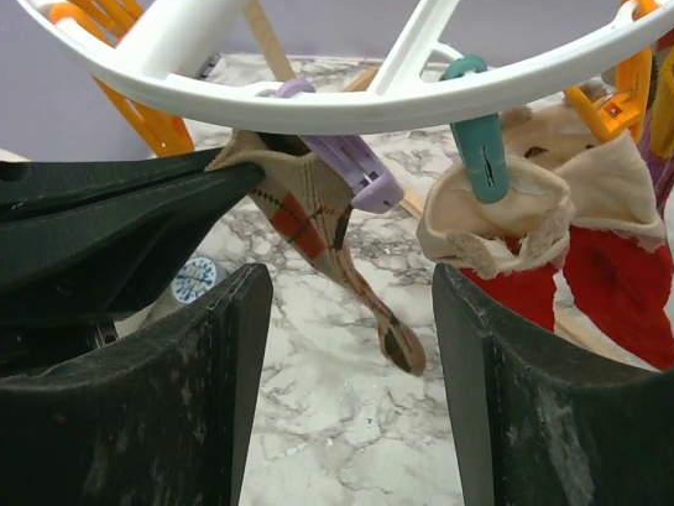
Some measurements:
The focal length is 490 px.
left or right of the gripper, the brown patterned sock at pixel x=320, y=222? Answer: My answer: left.
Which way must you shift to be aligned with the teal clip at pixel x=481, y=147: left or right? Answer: Right!
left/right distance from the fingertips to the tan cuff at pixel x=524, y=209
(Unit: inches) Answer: 2.7 inches to the right to line up with the tan cuff at pixel x=524, y=209.
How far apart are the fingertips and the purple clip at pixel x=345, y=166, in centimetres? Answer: Looks like 4.0 centimetres.
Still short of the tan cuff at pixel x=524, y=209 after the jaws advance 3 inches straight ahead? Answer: No.
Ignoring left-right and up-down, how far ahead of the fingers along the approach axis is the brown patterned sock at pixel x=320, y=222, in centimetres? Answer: 4.6 centimetres more.
